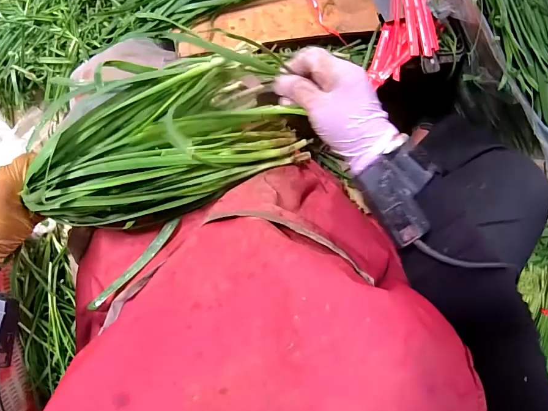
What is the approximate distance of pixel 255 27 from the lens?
54.8cm

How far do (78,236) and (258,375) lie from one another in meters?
0.288

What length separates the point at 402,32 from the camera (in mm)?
566

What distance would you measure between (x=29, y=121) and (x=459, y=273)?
816 mm

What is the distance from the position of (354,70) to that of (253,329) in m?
0.227

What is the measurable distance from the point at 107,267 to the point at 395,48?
0.528 meters

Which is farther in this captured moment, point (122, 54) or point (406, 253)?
point (122, 54)

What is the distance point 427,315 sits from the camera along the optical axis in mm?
217

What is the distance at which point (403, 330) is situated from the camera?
19.6 cm

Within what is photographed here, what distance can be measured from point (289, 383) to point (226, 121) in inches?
9.38

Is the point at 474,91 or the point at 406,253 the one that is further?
the point at 474,91

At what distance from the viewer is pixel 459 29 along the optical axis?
1.916ft

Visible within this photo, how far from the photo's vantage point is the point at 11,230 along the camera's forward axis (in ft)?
0.935

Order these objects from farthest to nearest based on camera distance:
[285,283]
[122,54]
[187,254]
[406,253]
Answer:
1. [122,54]
2. [406,253]
3. [187,254]
4. [285,283]

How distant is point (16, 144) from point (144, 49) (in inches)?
18.54

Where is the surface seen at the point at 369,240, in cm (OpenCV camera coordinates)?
(9.7, 3.5, 37.5)

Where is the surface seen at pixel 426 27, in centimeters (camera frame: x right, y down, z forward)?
(26.9, -29.4, 55.4)

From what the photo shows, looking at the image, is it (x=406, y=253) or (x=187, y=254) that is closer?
(x=187, y=254)

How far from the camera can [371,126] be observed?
0.314m

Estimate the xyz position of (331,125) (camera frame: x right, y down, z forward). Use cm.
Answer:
(5.1, -6.9, 32.3)

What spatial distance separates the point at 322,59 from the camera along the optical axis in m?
0.314

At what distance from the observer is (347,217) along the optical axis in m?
0.380

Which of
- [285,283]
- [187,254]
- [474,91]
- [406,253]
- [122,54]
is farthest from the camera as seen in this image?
[474,91]
